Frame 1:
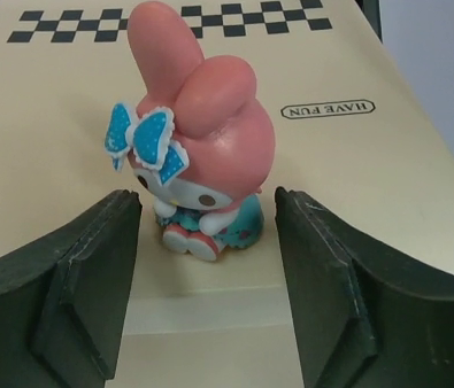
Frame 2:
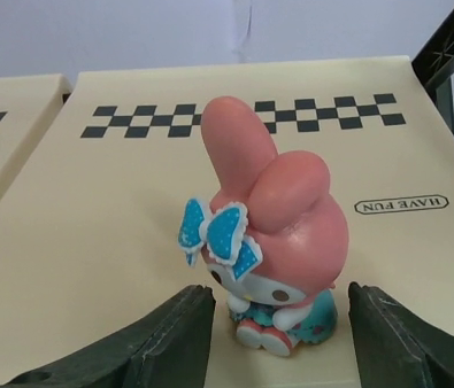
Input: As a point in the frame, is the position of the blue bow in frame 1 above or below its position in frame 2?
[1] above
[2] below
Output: 1
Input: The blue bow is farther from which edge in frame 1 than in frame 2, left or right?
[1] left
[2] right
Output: 2
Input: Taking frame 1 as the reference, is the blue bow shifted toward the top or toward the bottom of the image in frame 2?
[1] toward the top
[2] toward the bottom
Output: 2
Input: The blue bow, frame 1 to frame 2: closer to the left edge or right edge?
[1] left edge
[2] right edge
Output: 2
